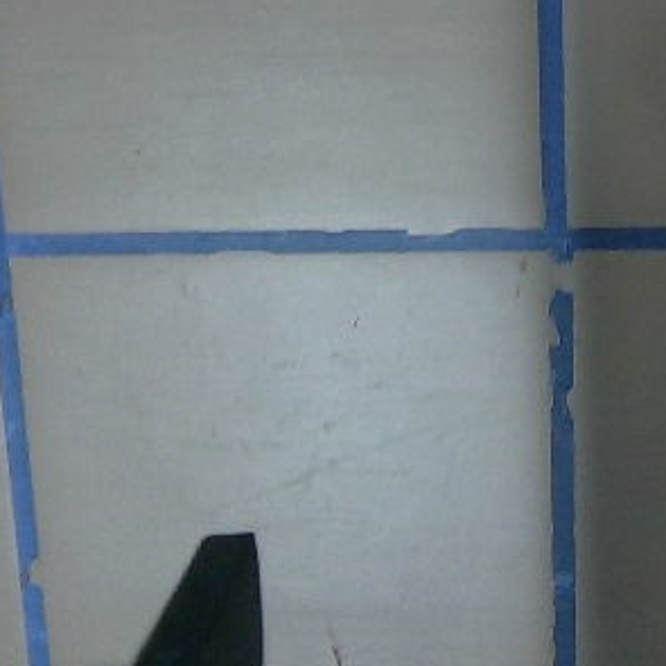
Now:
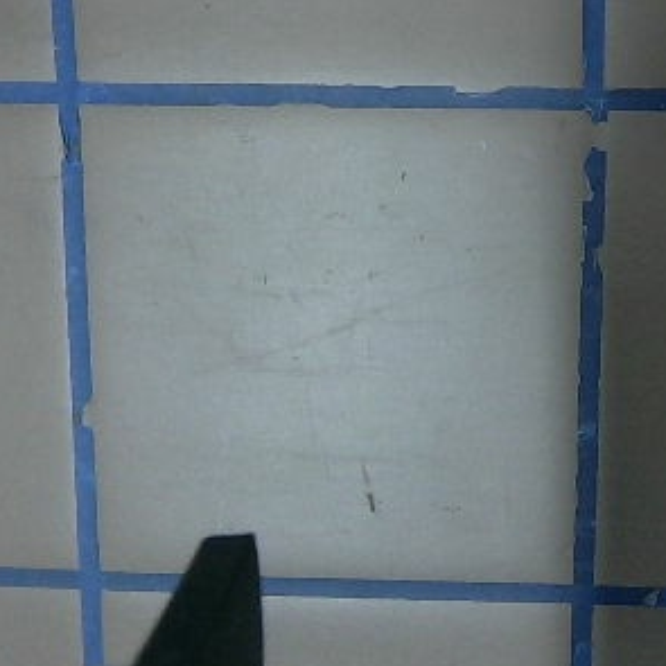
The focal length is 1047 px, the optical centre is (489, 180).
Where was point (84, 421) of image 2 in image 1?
[32, 579]
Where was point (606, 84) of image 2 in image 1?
[569, 223]
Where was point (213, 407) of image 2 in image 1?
[166, 564]
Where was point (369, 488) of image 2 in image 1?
[334, 643]
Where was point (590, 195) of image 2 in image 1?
[557, 338]
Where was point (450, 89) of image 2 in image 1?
[402, 232]
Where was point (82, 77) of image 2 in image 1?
[10, 229]
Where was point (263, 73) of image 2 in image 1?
[202, 219]
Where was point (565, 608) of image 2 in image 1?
out of view
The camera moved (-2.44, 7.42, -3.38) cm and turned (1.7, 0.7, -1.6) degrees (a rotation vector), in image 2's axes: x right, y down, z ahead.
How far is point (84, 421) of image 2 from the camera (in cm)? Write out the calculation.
Match in image 1: (32, 579)
Lens distortion: small
With the camera's turn undone = (32, 579) rotated by (-1.7, -0.7, 1.6) degrees = (0, 604)
Parallax in y = 604 - 421 = 183 px
Pixels from centre = 604 - 180 = 424 px
Depth = (focal length * move down - pixels from centre * move ahead) / parallax = (1047 * 7.42 - 424 * (-3.38)) / 183 = (7768.74 - (-1433.12)) / 183 = 9201.86 / 183 = 50.3 cm
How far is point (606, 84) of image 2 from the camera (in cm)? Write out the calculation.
Match in image 1: (569, 223)
Lens distortion: small
With the camera's turn undone = (569, 223) rotated by (-1.7, -0.7, 1.6) degrees = (555, 256)
Parallax in y = 256 - 84 = 172 px
Pixels from centre = 256 - 180 = 76 px
Depth = (focal length * move down - pixels from centre * move ahead) / parallax = (1047 * 7.42 - 76 * (-3.38)) / 172 = (7768.74 - (-256.88)) / 172 = 8025.62 / 172 = 46.7 cm
